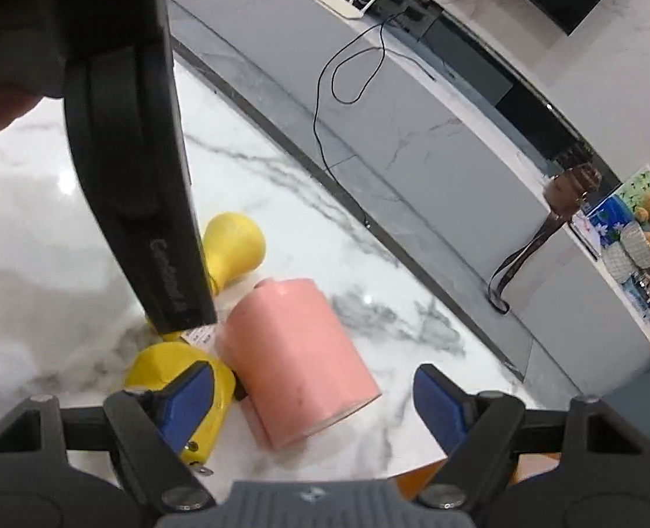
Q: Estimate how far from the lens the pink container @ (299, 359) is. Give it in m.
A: approximately 0.195 meters
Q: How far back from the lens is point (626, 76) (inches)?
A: approximately 39.2 inches
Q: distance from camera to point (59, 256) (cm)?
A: approximately 21.1 centimeters
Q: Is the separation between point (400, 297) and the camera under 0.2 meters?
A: no
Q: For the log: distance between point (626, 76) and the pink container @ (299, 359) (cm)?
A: approximately 136.6 centimeters
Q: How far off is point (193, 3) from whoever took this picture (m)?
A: approximately 1.334 meters
